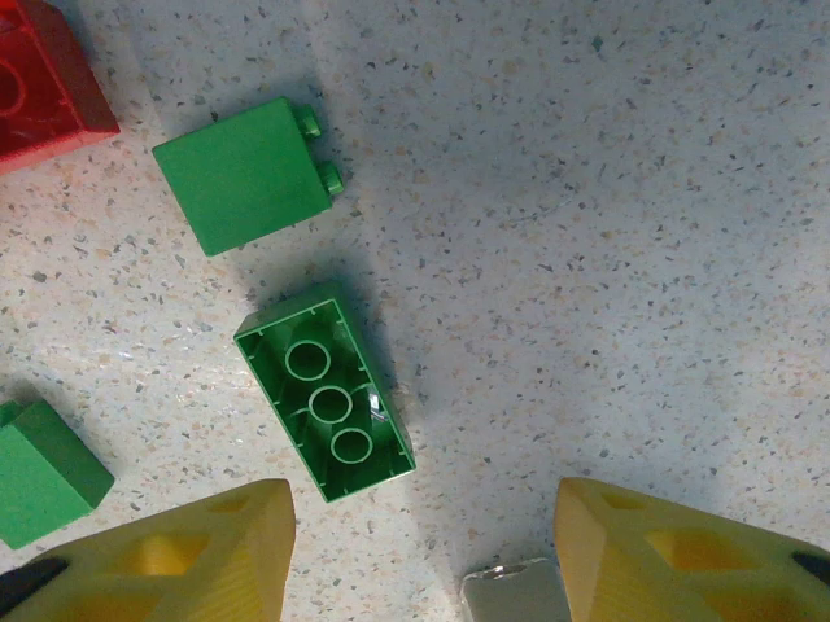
Q1. If the arm on the image's right takes whichever of the two is further right, which does it take, the square green brick located at 243,175 or the red lego located at 56,113?
A1. the square green brick

Q2. If this photo were flipped vertically, would the square green brick located at 243,175 appear on the right or left side of the gripper?
A2. left

Q3. From the camera's view, which side of the red lego located at 56,113, left or right, is farther from the gripper?
A3. left

Q4. Scanning the photo bottom row first and moving up, which gets encountered earlier, the red lego located at 56,113 or the small green plastic brick located at 313,366?
A4. the small green plastic brick

